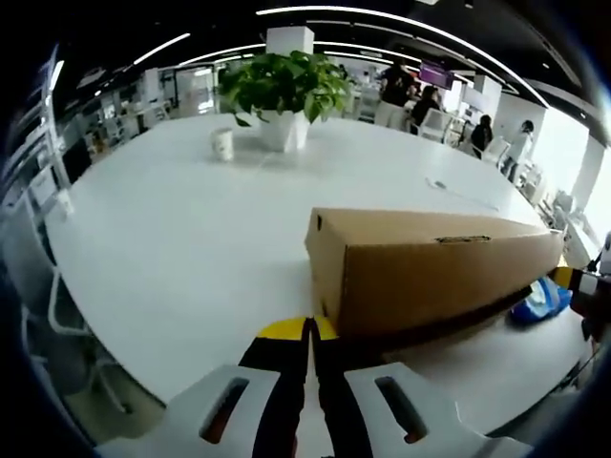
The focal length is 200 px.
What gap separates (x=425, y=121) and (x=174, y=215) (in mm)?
2773

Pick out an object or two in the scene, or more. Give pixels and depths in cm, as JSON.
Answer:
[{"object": "white tabletop", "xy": [191, 239], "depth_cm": 29.1}, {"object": "white cup", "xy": [223, 143], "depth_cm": 46.8}, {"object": "potted green plant", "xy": [284, 95], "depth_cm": 40.6}]

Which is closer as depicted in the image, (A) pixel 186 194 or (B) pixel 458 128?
(A) pixel 186 194

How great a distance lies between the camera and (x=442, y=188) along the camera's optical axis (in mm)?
480

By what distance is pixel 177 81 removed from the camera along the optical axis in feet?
11.661

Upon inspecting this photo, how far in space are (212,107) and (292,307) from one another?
6.014 m

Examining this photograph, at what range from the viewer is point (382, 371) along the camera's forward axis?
0.187 feet

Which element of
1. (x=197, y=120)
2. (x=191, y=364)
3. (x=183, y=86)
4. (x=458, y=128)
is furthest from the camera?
(x=183, y=86)

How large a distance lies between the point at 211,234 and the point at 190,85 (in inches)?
245.74

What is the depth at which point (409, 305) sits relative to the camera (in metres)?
0.096

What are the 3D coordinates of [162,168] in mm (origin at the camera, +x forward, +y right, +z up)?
(483, -465, 185)

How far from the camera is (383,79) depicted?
2.085 metres

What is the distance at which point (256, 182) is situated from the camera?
0.421m

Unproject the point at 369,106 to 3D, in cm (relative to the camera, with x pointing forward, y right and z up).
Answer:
(257.3, 86.9, 183.3)

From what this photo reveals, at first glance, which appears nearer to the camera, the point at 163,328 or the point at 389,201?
the point at 163,328

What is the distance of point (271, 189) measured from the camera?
40.4 cm

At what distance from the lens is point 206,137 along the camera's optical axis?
0.673m

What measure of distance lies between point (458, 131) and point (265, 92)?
4313 millimetres
